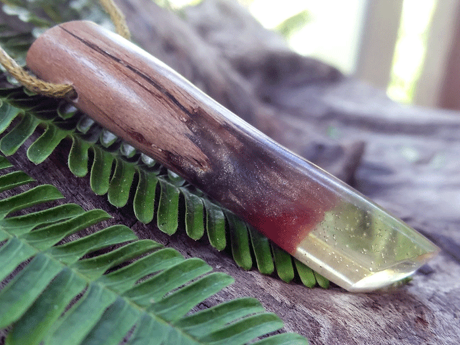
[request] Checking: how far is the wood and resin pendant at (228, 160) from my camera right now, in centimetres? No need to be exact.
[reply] 9 centimetres.
